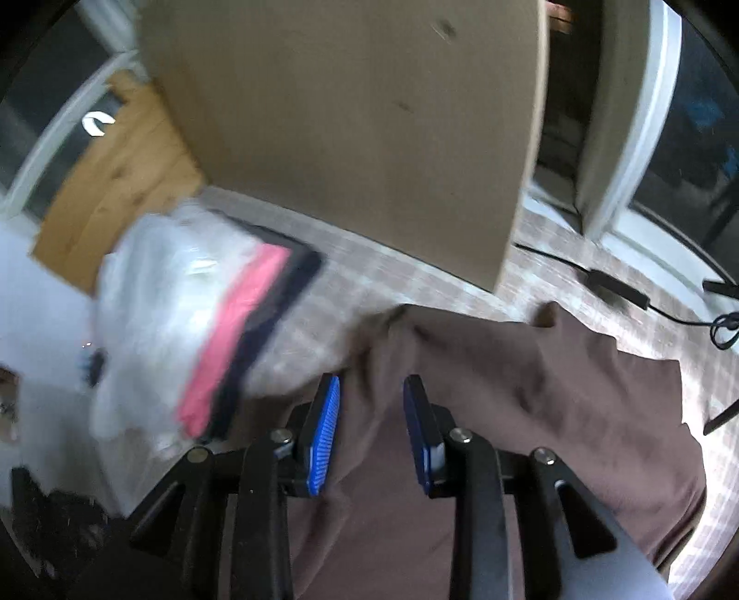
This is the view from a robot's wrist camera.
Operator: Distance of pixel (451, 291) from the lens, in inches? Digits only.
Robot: 10.8
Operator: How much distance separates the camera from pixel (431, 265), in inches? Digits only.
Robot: 11.0
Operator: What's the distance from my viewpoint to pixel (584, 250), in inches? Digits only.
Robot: 9.8
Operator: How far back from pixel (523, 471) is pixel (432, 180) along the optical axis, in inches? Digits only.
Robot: 5.0
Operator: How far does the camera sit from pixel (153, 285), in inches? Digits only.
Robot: 7.8
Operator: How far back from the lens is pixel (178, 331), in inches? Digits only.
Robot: 7.7
